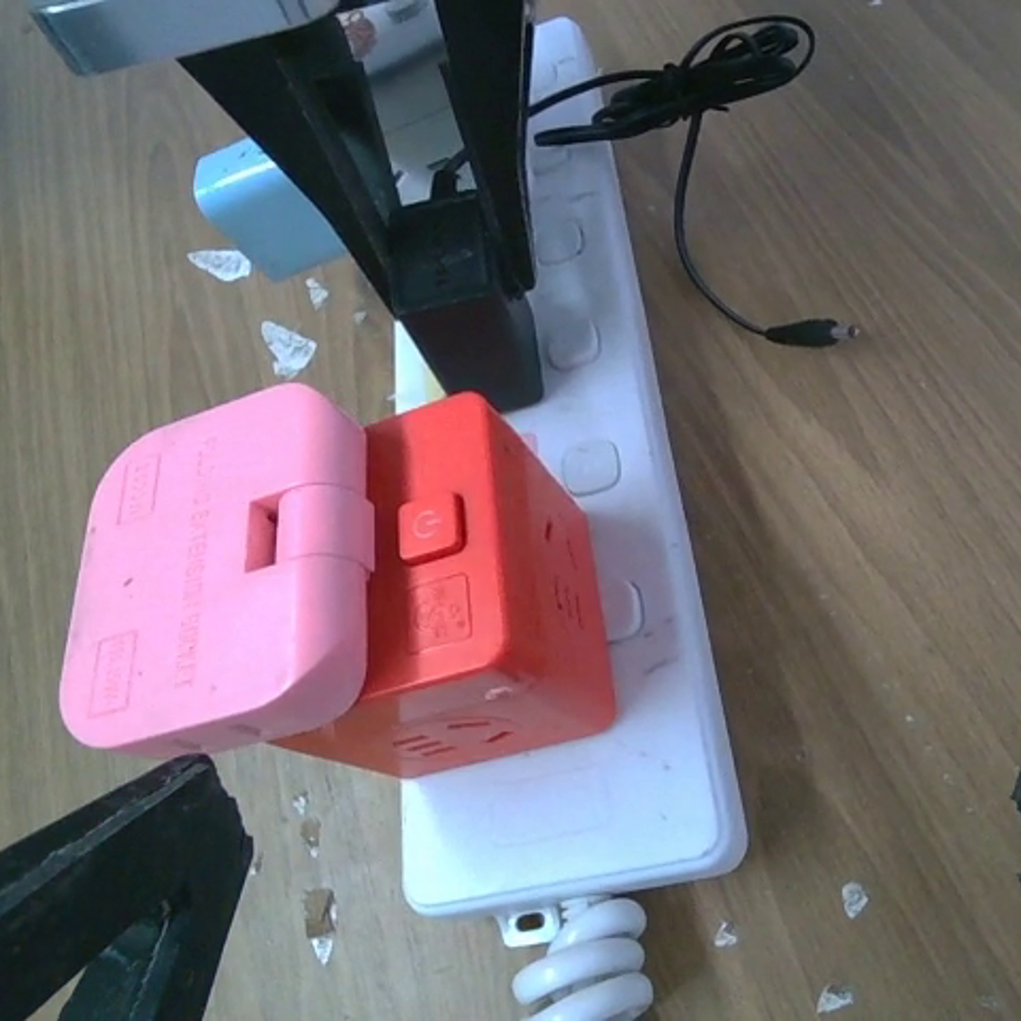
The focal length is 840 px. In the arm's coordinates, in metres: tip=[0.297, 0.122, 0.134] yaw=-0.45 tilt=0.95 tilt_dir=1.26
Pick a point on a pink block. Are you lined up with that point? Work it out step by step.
Pink block: at (220, 617)
Spot straight below the gripper: (717, 866)
Gap right in the picture ≈ -0.075 m
Gap up in the picture ≈ 0.036 m
Picture right, in the arm's axes = (cos(yaw), sin(yaw)) = (cos(-0.45), sin(-0.45)) = (0.900, -0.435)
Picture up, in the arm's axes = (-sin(yaw), cos(yaw)) = (0.435, 0.900)
Move = gap right * picture right + gap up * picture up = -0.075 * (0.900, -0.435) + 0.036 * (0.435, 0.900) = (-0.052, 0.065) m
Target = tip + move = (0.297, 0.122) + (-0.052, 0.065) = (0.245, 0.187) m
Distance to move = sqrt((-0.052)^2 + 0.065^2) = 0.083 m
Lined up (within 0.02 m)? 0.083 >= 0.02, so no
